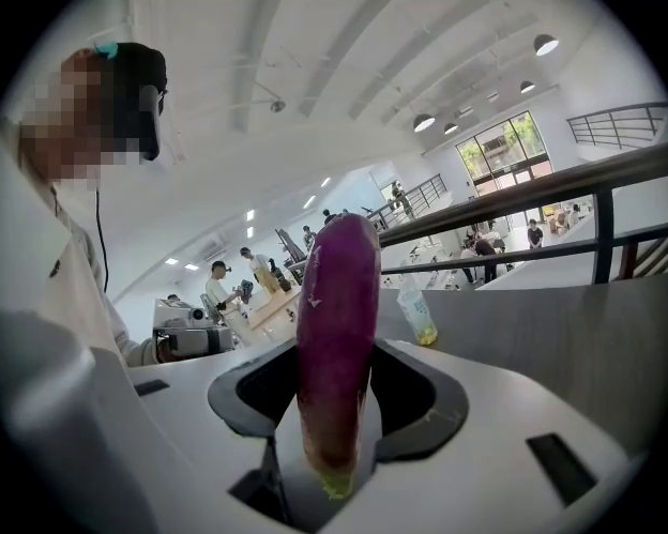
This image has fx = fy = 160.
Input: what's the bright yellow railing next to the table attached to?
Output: the railing isn't yellow, it's black or very dark.
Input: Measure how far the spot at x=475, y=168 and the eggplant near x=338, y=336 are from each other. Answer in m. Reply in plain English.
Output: About 7.150 m apart.
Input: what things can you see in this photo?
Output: there's a purple vegetable in a gripper, a clear bottle, a dark railing, some hanging lamps, a big window and several people.
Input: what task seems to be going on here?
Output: gripping or handling a vegetable
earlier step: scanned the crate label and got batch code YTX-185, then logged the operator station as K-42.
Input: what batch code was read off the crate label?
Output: it was YTX-185
